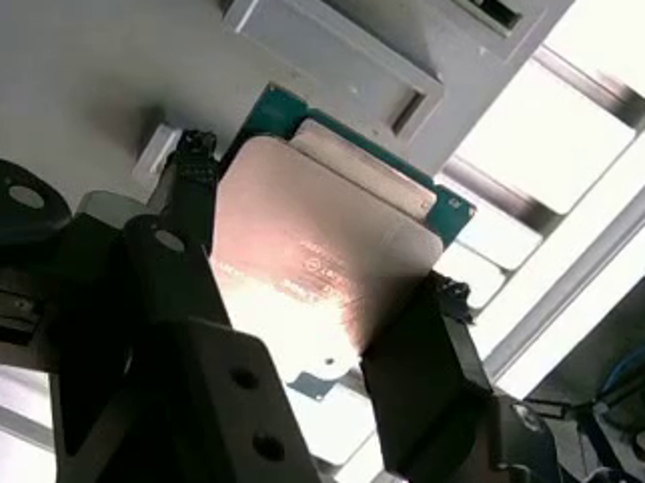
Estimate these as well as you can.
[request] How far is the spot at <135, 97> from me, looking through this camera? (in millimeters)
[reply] 217 millimeters
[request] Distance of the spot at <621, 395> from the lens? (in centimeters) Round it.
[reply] 119 centimeters
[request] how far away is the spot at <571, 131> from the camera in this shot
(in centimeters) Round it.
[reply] 24 centimeters
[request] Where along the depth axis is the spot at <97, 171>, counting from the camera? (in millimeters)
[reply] 225 millimeters
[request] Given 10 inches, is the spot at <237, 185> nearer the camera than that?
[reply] Yes
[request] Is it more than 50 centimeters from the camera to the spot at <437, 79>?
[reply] No
